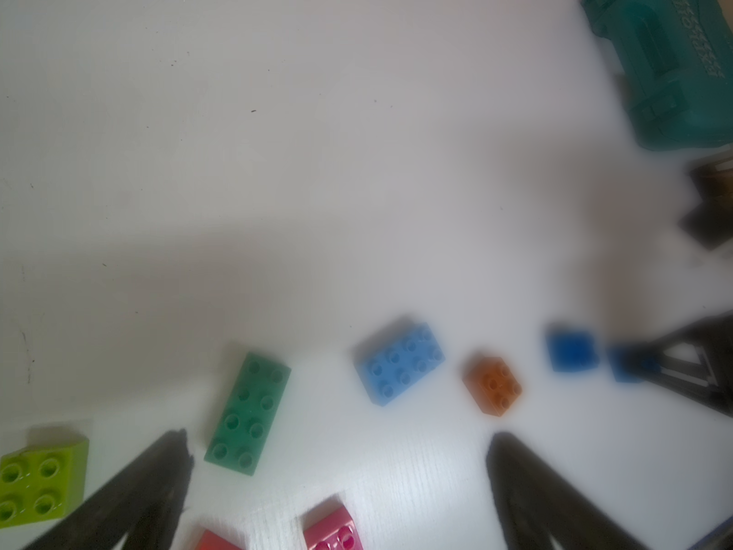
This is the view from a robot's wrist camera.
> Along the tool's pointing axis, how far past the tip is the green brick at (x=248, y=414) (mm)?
72 mm.
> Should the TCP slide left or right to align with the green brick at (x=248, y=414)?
Left.
